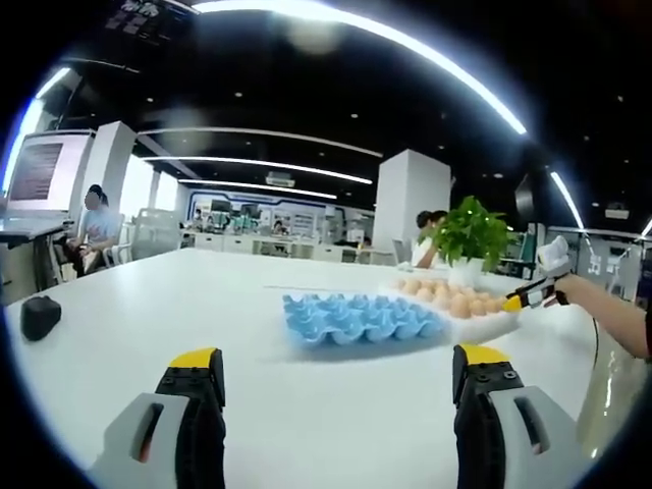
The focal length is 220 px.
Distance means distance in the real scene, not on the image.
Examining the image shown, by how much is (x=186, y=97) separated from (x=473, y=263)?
3.889m

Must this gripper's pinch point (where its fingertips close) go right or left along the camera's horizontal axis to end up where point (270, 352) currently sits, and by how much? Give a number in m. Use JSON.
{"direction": "left", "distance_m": 0.071}

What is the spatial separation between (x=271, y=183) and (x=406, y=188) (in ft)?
12.251

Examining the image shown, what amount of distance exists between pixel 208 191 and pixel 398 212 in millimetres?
5227

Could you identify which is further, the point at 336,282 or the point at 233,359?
the point at 336,282

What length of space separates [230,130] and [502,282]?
173.63 inches

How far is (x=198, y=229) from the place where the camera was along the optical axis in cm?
265.1

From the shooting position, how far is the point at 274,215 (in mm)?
5536

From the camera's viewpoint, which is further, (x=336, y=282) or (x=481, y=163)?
(x=481, y=163)

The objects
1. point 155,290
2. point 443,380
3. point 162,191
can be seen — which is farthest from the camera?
point 162,191

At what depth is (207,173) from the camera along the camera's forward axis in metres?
5.317

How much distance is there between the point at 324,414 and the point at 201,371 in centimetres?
11.2

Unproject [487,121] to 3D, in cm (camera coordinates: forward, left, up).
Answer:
(209.3, -220.2, 182.9)

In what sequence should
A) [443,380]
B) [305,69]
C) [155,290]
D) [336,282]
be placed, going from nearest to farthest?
[443,380], [155,290], [336,282], [305,69]

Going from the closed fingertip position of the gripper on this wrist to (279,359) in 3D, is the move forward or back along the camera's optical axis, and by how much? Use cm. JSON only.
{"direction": "forward", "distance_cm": 8.8}

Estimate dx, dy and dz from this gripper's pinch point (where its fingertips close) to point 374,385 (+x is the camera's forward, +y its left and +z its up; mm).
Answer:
(58, -43, -85)

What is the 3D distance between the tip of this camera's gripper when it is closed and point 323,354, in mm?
137

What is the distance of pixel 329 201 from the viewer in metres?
5.777

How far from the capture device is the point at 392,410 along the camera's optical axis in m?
0.145

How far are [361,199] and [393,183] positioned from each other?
1.982 metres

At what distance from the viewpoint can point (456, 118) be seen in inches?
91.05

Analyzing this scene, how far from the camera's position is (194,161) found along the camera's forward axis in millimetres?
4588

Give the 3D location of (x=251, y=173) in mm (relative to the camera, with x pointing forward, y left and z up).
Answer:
(5363, 2267, 2075)

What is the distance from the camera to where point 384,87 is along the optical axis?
82.97 inches

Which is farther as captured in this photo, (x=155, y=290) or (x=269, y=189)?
(x=269, y=189)

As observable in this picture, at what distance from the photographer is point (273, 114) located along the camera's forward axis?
9.516ft

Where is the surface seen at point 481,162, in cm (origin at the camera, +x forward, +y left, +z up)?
(316.8, -281.4, 165.8)
